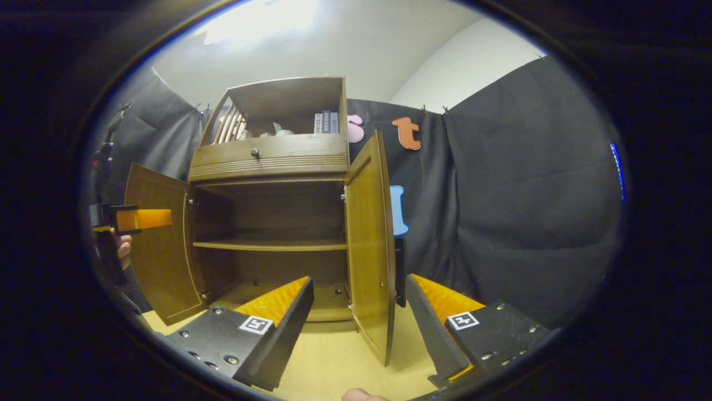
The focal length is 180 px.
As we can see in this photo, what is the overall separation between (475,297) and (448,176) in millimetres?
924

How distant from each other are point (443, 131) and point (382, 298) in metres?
1.336

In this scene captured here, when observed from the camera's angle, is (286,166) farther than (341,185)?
No

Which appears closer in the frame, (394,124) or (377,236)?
(377,236)

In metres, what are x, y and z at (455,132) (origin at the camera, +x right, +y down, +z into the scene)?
(0.719, -0.600, 1.067)

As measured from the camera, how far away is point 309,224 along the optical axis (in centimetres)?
82.0

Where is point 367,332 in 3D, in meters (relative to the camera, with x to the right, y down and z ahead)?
(0.027, 0.371, 0.349)

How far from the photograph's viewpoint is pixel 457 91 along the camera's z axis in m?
1.049

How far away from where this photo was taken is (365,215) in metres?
0.347

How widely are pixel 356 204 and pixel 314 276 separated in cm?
63.8

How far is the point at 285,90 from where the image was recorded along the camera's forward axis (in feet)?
2.144

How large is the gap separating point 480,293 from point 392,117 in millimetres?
1431

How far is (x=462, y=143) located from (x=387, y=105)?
617 mm

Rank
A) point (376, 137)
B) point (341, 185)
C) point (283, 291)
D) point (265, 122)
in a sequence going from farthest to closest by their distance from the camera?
point (265, 122)
point (341, 185)
point (376, 137)
point (283, 291)

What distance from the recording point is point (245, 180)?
470 mm

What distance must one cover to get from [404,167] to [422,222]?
0.393 meters

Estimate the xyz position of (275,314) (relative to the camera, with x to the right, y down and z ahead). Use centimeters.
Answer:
(-5.0, 7.6, 8.1)

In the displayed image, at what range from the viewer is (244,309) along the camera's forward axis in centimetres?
7.9

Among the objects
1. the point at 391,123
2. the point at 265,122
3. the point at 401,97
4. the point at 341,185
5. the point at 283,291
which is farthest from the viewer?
the point at 401,97

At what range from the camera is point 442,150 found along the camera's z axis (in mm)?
1082

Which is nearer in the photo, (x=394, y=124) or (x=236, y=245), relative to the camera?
(x=236, y=245)

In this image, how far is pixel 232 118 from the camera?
25.28 inches

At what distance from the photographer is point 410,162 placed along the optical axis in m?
1.061
